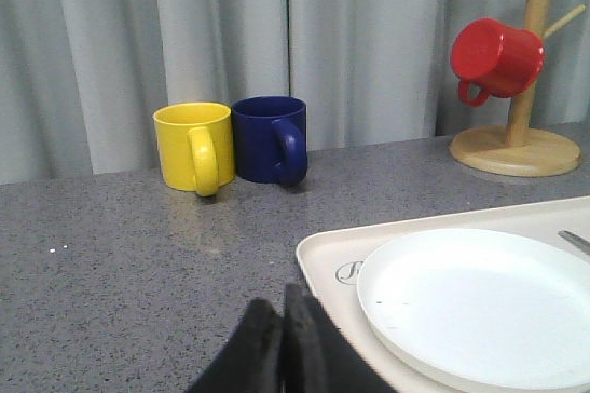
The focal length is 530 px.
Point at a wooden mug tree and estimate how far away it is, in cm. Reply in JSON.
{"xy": [519, 150], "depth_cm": 64.7}
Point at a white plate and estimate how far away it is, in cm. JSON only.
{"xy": [497, 314], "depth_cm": 38.8}
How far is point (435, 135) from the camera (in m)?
0.746
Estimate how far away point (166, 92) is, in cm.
65.9
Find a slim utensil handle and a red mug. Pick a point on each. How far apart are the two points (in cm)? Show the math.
Slim utensil handle: at (588, 247), depth: about 46.2 cm
Red mug: at (497, 57), depth: about 54.0 cm
Offset across the image: about 19.3 cm
Depth offset = 54.0 - 46.2 = 7.8 cm
Distance = sqrt(offset across the image^2 + depth offset^2) = sqrt(19.3^2 + 7.8^2) = 20.8 cm
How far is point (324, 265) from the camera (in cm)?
46.0
